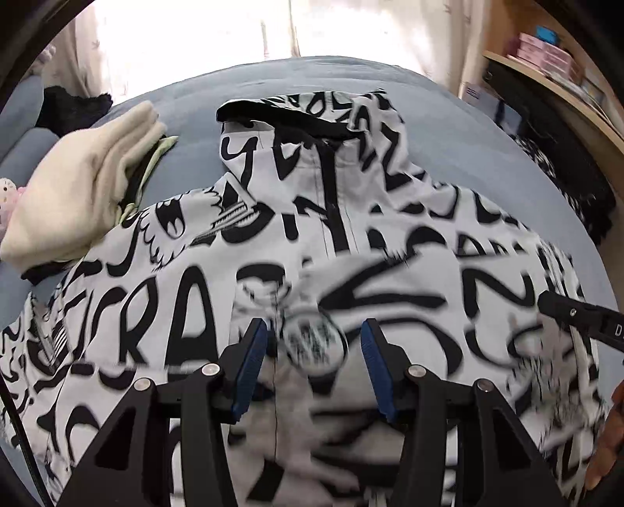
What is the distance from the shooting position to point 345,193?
0.224 m

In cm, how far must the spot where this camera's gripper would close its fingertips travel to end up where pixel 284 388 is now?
4.5

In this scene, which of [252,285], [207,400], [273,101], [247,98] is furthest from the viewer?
[247,98]

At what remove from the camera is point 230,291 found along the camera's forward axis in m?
0.182

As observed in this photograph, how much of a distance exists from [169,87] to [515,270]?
113.4 cm

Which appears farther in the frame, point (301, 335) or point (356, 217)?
point (356, 217)

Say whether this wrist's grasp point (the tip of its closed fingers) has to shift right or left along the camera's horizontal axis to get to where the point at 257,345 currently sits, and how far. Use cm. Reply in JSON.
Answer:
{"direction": "left", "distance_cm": 2.4}

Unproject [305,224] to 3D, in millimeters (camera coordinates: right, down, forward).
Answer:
(-4, -36, 217)

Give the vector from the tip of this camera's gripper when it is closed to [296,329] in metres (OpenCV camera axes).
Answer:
(-0.010, 0.010, 0.032)

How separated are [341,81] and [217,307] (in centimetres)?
63.3

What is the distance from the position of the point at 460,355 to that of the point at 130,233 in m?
0.316

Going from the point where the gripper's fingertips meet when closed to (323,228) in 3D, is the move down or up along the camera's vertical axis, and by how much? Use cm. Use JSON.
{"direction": "up", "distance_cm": 6.7}

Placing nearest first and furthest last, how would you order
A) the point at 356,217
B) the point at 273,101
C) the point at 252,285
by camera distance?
the point at 252,285
the point at 356,217
the point at 273,101

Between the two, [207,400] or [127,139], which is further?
[127,139]

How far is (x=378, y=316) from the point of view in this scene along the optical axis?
160mm

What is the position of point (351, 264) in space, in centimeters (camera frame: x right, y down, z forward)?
(3.3, 0.0, 19.2)

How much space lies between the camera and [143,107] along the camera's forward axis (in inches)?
9.78

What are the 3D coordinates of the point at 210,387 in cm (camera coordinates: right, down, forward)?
(-3.4, 4.2, 6.9)

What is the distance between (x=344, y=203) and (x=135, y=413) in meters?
0.227

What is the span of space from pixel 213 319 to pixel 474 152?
18.72 inches

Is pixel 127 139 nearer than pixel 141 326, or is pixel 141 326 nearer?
pixel 141 326

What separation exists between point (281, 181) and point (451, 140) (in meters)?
0.336

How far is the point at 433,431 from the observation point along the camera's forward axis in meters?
0.048

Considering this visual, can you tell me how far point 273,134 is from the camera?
0.276 meters

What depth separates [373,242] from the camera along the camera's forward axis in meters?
0.208

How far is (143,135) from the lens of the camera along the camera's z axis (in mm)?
264

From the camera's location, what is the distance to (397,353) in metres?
0.090
